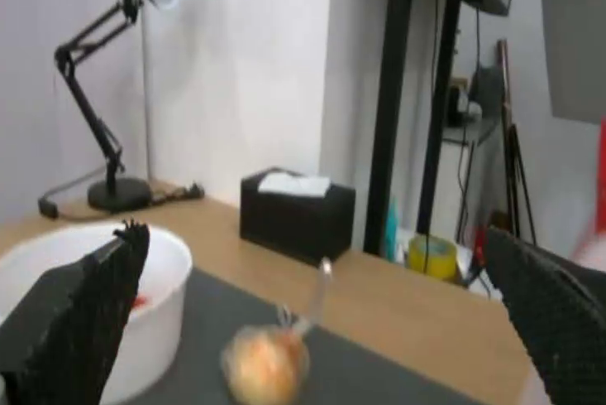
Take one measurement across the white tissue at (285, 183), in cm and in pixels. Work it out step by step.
Actual size ≈ 13.2 cm
Opposite edges: (261, 181), (328, 187)
Size in the image = sqrt((328 - 261)^2 + (187 - 181)^2) = 67 px
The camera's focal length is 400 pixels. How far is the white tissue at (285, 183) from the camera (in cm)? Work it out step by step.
Depth = focal length * actual size / size in the image = 400 * 13.2 / 67 = 78.8 cm
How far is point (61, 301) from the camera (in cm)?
8.3
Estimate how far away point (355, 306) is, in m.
0.652
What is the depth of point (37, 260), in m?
0.522
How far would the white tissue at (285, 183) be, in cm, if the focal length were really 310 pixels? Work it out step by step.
Depth = focal length * actual size / size in the image = 310 * 13.2 / 67 = 61.1 cm
